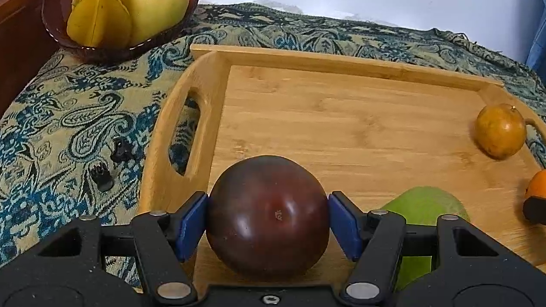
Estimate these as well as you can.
**Question:** To place the dark red round fruit @ (268, 214) at the wooden tray @ (375, 129), would a person move it down or up in the picture?
**Answer:** up

**Question:** Which way along the image's horizontal axis does the dark red round fruit @ (268, 214) need to go to meet the green fruit @ (421, 205)? Reply with left or right.
**Answer:** right

**Question:** Which way should someone move the wooden tray @ (375, 129) so it appears centred left-to-right in the photo, with the camera unchanged?
**Answer:** left

**Question:** If the wooden tray @ (375, 129) is the reference, is the green fruit @ (421, 205) closer to the camera or farther away?
**Answer:** closer

**Question:** vertically in the picture, does the green fruit @ (421, 205) go down or up to reach the wooden tray @ (375, 129)?
**Answer:** up

**Question:** Is the wooden tray @ (375, 129) supposed to come closer to the camera or go farther from the camera to get to the dark red round fruit @ (268, 214)?
**Answer:** closer

